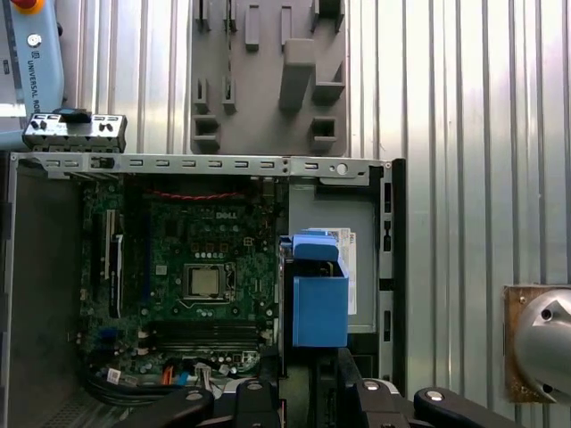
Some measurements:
Work out how far point (407, 132) is from the camera's viewpoint. Answer: The camera is 0.487 m from point (407, 132).
Give the depth of point (338, 204) relative to the camera. Answer: 0.317 m from the camera.
How far away from the viewer does point (484, 35) sit? Answer: That's 0.500 m.
Measure the straight-line distance from point (484, 35) to point (532, 31). Answer: 0.071 m or so.
